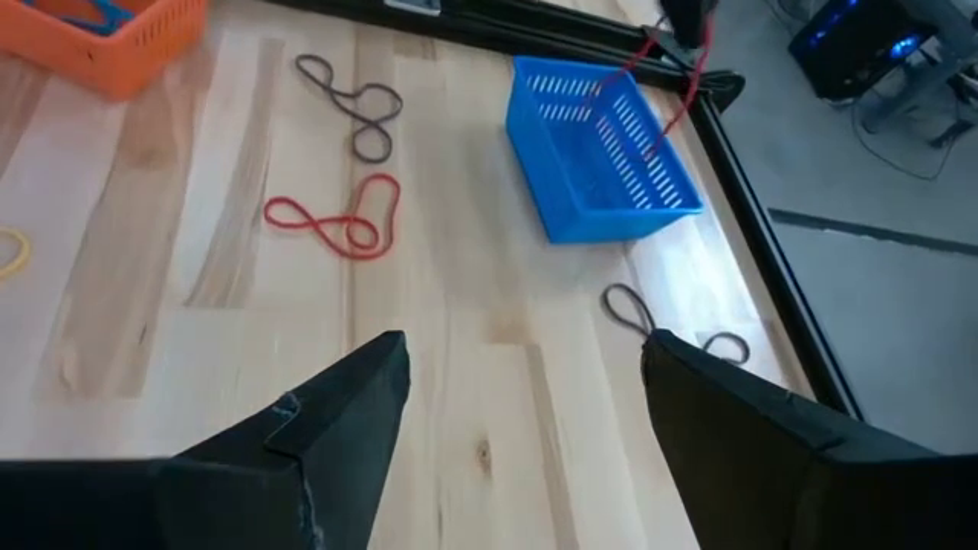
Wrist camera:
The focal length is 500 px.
**Relative to the gripper, how far over to the left or right is the blue basket @ [608, 193]?
A: 94mm left B: 94mm right**
B

**Determine if the orange rectangular plastic basket @ [113, 61] is positioned left of the end effector.
A: No B: Yes**
B

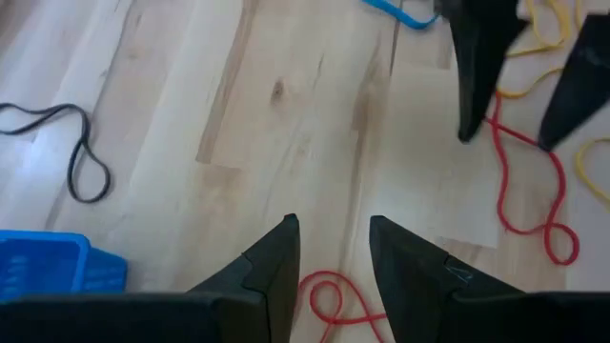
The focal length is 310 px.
**Relative to the gripper, how far over to the left or right is the blue basket @ [51, 263]?
A: 187mm right B: 187mm left**
B

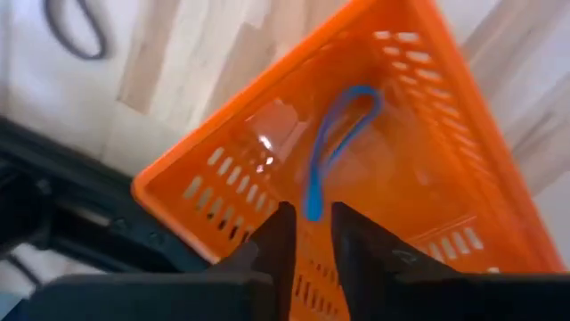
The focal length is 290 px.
**Relative to the gripper, how far over to the left or right is the orange rectangular plastic basket @ [424, 174]?
A: 64mm left B: 64mm right**
B

